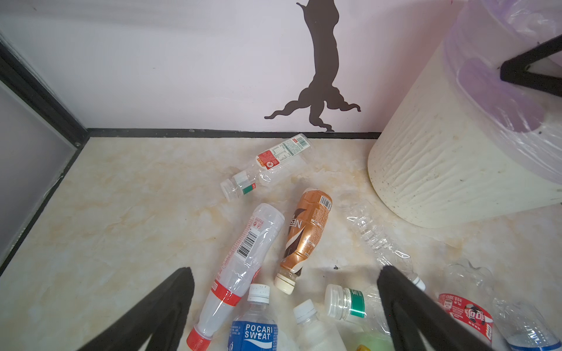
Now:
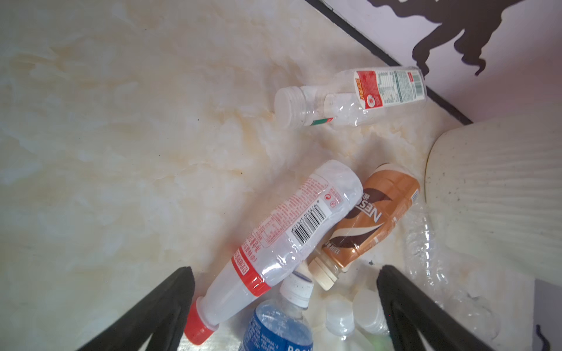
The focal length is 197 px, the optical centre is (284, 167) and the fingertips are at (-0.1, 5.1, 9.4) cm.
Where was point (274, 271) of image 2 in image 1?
[237, 283]
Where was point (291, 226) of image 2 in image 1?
[236, 249]
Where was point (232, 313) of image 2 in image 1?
[219, 323]
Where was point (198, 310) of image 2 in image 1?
[196, 330]
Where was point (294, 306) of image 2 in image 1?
[257, 304]
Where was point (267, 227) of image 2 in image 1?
[226, 257]
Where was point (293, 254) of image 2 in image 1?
[246, 269]
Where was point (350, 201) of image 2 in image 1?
[271, 221]
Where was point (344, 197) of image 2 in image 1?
[265, 219]
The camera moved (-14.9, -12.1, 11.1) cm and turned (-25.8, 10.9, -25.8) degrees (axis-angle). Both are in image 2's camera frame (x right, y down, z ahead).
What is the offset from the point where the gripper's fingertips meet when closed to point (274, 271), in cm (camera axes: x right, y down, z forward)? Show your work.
Same point in image 1: (237, 283)
Lens distortion: small
Without the rotation = (237, 283) rotated by (25.8, -10.9, 25.8) degrees = (178, 153)
Disparity in y = 153 − 271 = -118 px
Pixels from centre = 153 − 167 = -14 px
Depth = (focal length × move down − pixels from centre × move ahead) / disparity = (197 × (-12.1) − (-14) × 11.1) / (-118) = (-2383.7 − (-155.4)) / (-118) = -2228.3 / (-118) = 18.9 cm
Right of the camera ≈ -0.9 cm
Down from the camera ≈ 9.4 cm
Offset = (right, down, depth) − fingertips = (-0.9, 9.4, 18.9) − (-0.1, 5.1, 9.4) = (-0.8, 4.3, 9.5) cm
Between the fingers? no
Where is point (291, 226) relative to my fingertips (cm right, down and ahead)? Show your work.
Same point in image 1: (236, 249)
Lens distortion: small
Without the rotation = (236, 249) rotated by (25.8, -10.9, 25.8) degrees = (186, 123)
Disparity in x = 186 − 291 = -105 px
Pixels from centre = 186 − 284 = -98 px
Depth = (focal length × move right − pixels from centre × move ahead) / disparity = (197 × (-14.9) − (-98) × 11.1) / (-105) = (-2935.3 − (-1087.8)) / (-105) = -1847.5 / (-105) = 17.6 cm
Right of the camera ≈ 0.7 cm
Down from the camera ≈ 5.0 cm
Offset = (right, down, depth) − fingertips = (0.7, 5.0, 17.6) − (-0.1, 5.1, 9.4) = (0.8, -0.1, 8.2) cm
Between the fingers? no
